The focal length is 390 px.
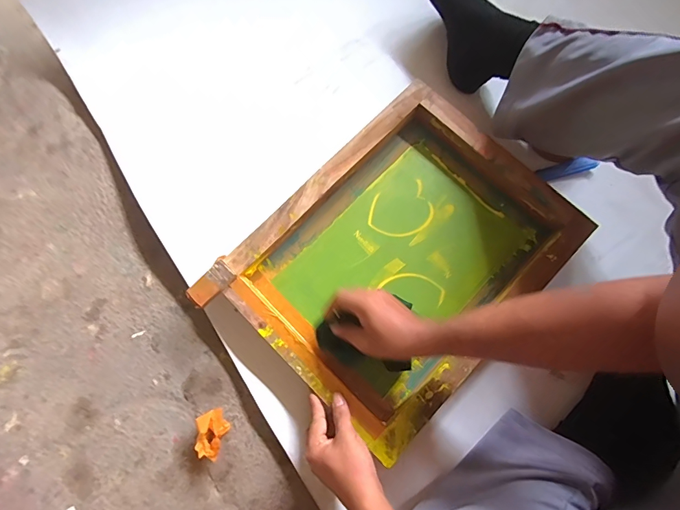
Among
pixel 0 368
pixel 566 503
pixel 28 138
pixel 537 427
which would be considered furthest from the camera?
pixel 28 138

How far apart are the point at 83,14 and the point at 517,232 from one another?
0.85 m

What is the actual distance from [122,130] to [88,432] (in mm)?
504

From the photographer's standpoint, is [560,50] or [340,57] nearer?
[560,50]

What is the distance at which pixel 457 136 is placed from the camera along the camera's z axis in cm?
64.0

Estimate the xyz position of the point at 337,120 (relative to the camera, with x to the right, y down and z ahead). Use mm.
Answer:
(-5, -236, 686)

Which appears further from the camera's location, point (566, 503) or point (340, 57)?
point (340, 57)

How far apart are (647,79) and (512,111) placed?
0.567ft

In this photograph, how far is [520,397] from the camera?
1.833ft

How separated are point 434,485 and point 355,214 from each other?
16.26 inches

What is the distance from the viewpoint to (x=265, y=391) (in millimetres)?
583

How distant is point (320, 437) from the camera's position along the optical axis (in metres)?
0.52

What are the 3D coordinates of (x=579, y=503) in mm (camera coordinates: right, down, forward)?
(292, 303, 478)

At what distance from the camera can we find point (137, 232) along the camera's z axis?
0.65m

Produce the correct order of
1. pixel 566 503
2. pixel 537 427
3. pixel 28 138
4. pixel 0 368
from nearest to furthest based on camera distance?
pixel 566 503 < pixel 537 427 < pixel 0 368 < pixel 28 138

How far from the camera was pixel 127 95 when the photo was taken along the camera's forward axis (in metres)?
0.73

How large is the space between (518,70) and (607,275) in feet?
1.28

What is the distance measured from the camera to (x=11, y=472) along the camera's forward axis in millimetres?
572

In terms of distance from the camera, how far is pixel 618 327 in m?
0.38

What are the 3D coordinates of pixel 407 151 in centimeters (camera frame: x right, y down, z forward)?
(11.3, -17.3, 65.6)

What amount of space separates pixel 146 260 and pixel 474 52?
2.082ft

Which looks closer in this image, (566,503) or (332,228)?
(566,503)

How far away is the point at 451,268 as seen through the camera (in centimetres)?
62.5
